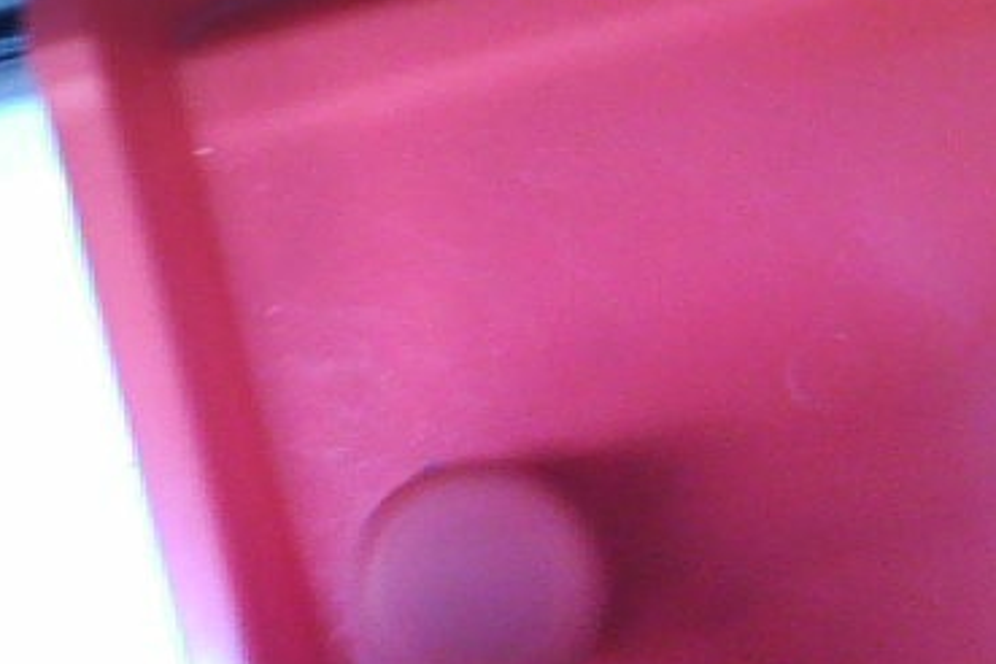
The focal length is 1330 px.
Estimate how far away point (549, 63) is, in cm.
27.3
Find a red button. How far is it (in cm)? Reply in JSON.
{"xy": [476, 584], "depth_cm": 19.4}
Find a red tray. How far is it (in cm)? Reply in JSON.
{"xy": [854, 222], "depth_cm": 26.5}
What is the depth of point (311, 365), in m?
0.275
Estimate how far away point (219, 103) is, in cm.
28.0
